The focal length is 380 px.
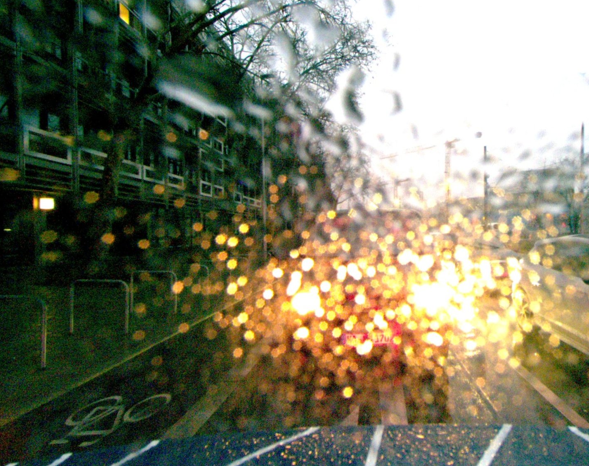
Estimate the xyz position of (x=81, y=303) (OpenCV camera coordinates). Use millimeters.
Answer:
(-4844, 1685, 10449)

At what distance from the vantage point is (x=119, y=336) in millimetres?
7285

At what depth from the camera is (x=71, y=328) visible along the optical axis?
7.91m

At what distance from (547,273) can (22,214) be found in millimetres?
20357

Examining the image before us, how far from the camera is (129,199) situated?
2254 cm

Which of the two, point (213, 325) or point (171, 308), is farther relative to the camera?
point (171, 308)

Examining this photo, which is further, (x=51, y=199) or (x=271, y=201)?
(x=271, y=201)

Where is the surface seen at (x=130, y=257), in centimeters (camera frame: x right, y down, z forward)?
(-931, 150, 2561)

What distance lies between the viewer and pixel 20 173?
16409 mm

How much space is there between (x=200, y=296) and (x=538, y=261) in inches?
345

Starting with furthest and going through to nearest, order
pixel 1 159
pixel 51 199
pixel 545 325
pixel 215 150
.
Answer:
pixel 215 150 > pixel 51 199 > pixel 1 159 > pixel 545 325

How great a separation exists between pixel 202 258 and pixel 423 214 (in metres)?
55.0

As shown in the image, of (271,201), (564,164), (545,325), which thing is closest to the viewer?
(545,325)

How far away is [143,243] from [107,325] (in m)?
18.9

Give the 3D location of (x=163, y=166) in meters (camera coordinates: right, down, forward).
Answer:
(-7.63, -4.11, 26.05)

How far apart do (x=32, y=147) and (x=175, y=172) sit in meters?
11.9

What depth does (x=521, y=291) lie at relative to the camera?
4.82 m

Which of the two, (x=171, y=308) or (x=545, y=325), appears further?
(x=171, y=308)

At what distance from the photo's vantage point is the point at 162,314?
8912 millimetres

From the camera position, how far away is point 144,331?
7408 mm

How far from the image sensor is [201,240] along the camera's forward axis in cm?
3408

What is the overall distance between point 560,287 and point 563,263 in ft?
1.21

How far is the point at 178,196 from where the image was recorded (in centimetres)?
2866
